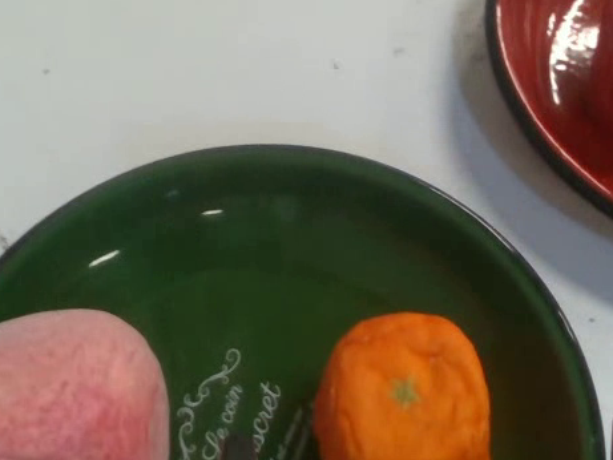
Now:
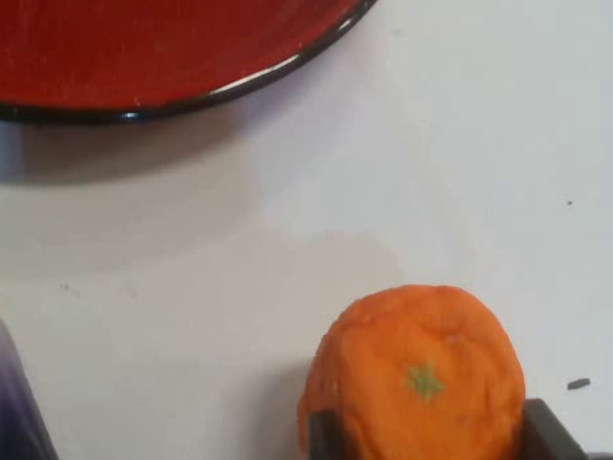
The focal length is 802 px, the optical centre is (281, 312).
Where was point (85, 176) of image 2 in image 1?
out of view
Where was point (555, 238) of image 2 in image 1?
out of view
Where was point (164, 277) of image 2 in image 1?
out of view
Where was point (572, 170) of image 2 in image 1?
out of view
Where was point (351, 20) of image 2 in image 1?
out of view
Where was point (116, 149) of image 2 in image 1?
out of view
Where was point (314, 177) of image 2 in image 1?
out of view
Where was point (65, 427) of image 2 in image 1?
out of view
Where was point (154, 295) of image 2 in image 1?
out of view
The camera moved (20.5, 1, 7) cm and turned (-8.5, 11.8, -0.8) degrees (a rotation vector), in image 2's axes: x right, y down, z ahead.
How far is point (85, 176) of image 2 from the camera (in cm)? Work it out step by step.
Match in image 1: out of view, so can't triangulate
Estimated depth ≈ 26.0 cm
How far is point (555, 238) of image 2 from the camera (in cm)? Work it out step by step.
Match in image 1: out of view, so can't triangulate
Estimated depth ≈ 28.2 cm
